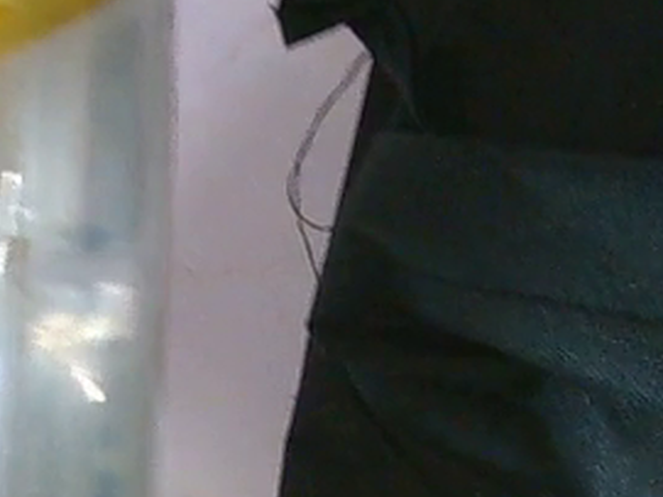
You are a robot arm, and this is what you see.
Tell which is farther away: point x=644, y=179 or point x=395, y=400.
1) point x=395, y=400
2) point x=644, y=179
1) point x=395, y=400
Give an estimate of the distance between point x=612, y=478 and point x=644, y=179.
1) 3.0 cm
2) 1.7 cm
3) 5.2 cm
4) 9.0 cm
3) 5.2 cm
closer to camera: point x=260, y=282 or point x=578, y=471?
1) point x=260, y=282
2) point x=578, y=471
2) point x=578, y=471
the depth at point x=448, y=96?
1) 9.5 cm
2) 16.8 cm
3) 5.4 cm
2) 16.8 cm
In the actual world, point x=478, y=466 is how far from point x=448, y=96?
1) 11.7 cm
2) 38.6 cm
3) 21.2 cm
4) 6.4 cm
4) 6.4 cm
Check whether the distance from the camera to point x=612, y=478 is below 8 cm.
1) No
2) Yes
1) No
Work out how far point x=478, y=466 is from the camera's viewpoint.
1) 17.4 cm
2) 2.5 cm
3) 9.1 cm
4) 4.8 cm
1) 17.4 cm
